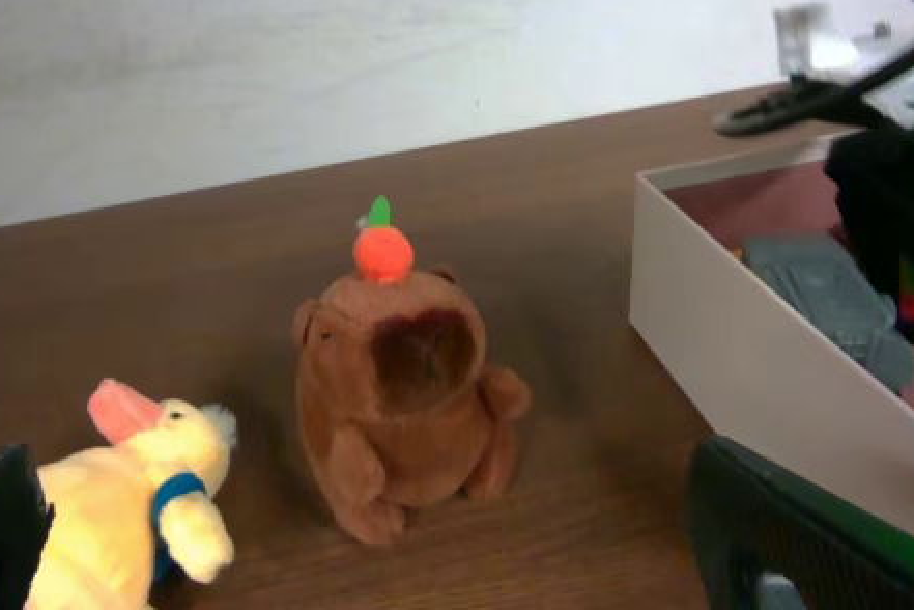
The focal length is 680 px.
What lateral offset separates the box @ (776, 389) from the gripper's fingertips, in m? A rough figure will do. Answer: 0.15 metres right
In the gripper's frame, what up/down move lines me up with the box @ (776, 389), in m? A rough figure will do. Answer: 0.09 metres down
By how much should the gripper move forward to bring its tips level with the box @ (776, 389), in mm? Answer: 133 millimetres
